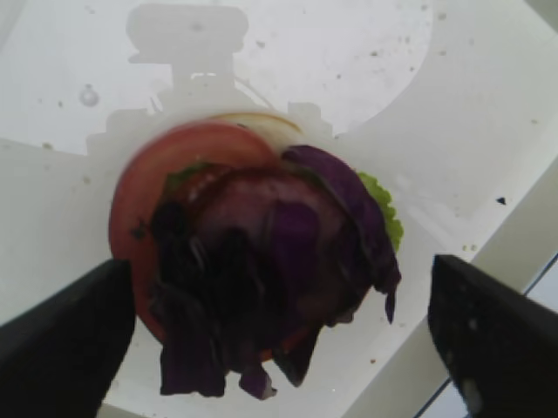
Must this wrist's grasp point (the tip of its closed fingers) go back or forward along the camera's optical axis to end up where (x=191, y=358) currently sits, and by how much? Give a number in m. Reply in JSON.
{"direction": "forward", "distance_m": 0.018}

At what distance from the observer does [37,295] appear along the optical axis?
0.167 meters

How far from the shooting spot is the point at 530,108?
0.175m

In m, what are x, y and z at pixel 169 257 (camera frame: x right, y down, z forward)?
(-0.031, 0.019, 0.120)

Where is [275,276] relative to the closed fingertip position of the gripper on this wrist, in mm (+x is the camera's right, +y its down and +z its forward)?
(-2, -1, 9)

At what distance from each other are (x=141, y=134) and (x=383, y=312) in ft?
0.431

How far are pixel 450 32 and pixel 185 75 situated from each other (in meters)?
0.098

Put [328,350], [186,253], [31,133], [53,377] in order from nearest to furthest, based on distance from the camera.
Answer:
[53,377]
[186,253]
[31,133]
[328,350]

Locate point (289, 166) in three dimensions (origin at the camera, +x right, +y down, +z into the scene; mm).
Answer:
(3, -7, 138)

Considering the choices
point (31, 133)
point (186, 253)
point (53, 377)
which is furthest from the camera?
point (31, 133)

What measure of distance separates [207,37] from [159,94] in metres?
0.026

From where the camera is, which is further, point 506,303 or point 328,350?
point 328,350

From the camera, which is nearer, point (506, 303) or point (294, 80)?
point (506, 303)

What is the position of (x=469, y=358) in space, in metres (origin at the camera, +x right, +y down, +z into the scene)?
(0.044, 0.040, 0.101)

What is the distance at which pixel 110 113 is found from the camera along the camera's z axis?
0.486 feet

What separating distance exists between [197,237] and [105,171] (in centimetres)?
5.3

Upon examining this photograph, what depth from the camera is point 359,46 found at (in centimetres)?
15.5

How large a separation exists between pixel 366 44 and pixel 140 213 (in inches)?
3.87

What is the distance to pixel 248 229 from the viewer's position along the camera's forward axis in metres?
0.128

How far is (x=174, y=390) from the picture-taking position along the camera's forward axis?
5.85 inches

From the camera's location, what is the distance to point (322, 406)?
21.2cm

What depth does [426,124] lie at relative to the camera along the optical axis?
16.9 cm

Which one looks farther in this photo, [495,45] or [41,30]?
[495,45]

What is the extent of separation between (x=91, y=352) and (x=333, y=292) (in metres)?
0.073

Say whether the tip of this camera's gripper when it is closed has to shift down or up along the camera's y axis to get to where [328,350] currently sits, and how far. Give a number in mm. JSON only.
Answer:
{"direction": "down", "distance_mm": 48}

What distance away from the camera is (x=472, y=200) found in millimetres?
185

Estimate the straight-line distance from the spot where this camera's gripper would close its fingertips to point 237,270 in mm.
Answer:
15
